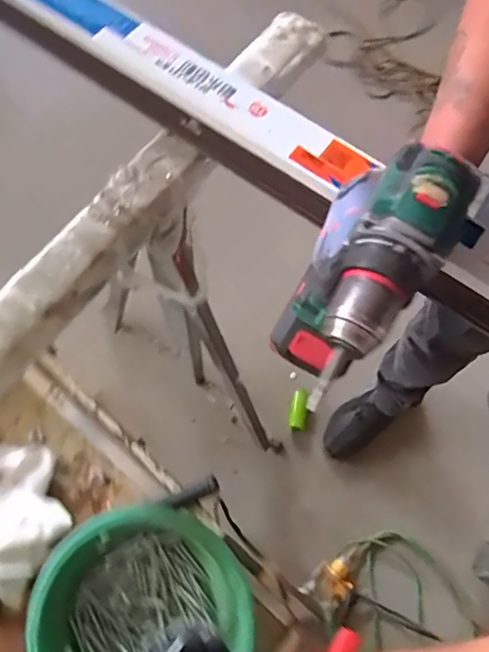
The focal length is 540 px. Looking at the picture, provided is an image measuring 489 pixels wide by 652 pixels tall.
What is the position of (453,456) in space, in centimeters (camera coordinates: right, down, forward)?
(49.6, 30.9, 127.3)

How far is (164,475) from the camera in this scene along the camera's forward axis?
2.084ft

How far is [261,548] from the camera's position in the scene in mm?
1176

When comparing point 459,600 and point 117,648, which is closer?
point 117,648

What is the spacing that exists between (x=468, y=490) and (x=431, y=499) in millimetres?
89

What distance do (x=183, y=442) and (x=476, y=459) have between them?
2.275 feet

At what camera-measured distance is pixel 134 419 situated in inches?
44.09

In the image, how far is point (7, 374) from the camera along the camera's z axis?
477mm

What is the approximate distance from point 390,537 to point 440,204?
3.495ft

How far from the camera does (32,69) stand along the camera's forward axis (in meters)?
1.536

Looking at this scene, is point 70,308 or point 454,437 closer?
point 70,308

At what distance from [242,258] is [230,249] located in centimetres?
3.7

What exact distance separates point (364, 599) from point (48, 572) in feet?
2.659

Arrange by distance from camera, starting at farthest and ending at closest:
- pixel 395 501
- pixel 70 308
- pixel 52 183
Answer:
1. pixel 52 183
2. pixel 395 501
3. pixel 70 308

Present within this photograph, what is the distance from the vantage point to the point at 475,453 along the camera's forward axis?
127.6 cm

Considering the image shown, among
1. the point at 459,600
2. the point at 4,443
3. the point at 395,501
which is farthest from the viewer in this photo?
the point at 395,501

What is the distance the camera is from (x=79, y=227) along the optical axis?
51.9 cm

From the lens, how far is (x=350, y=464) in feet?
4.169

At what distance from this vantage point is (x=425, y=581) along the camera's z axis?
3.764 feet

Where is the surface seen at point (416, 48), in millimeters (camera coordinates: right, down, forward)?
(573, -922, 1833)

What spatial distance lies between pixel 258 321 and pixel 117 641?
74.6cm

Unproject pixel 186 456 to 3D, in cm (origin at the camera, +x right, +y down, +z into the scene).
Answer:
(-13.0, 29.1, 118.4)

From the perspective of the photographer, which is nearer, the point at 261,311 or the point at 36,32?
the point at 36,32
